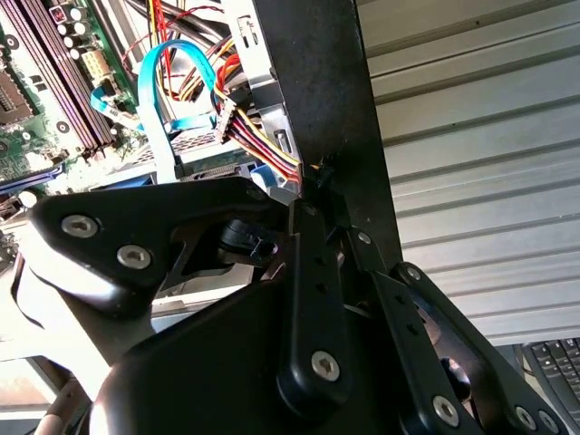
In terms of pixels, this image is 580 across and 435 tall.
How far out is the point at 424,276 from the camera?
0.122 meters

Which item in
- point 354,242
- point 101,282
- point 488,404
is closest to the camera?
point 101,282

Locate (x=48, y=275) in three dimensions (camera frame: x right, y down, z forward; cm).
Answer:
(-4.6, 1.1, 6.7)

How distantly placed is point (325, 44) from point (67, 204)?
0.350ft

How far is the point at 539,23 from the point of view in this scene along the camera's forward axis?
0.276 m

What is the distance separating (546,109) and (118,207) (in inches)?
14.10

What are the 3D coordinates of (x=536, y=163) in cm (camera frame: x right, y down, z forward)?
(23.3, -4.9, 33.3)

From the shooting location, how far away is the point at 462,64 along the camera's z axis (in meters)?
0.296

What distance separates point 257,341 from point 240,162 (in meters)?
0.132

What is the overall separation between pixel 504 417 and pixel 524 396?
11mm

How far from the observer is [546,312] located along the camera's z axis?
1.393 ft

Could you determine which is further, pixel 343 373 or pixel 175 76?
pixel 175 76

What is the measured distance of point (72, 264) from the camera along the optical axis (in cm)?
6.5

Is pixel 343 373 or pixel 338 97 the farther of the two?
pixel 338 97

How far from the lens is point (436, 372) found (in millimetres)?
76

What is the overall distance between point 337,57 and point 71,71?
0.269m

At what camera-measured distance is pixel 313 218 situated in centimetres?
11.6

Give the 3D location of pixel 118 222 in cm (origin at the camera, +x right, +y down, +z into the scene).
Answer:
(-3.7, 0.1, 7.8)

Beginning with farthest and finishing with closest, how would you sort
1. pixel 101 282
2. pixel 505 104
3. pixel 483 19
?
1. pixel 505 104
2. pixel 483 19
3. pixel 101 282

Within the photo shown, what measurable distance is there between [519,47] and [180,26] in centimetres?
26.3

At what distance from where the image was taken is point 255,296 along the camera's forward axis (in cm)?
8.3

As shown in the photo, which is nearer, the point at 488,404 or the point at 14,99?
the point at 488,404

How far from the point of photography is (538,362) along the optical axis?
57.7 cm
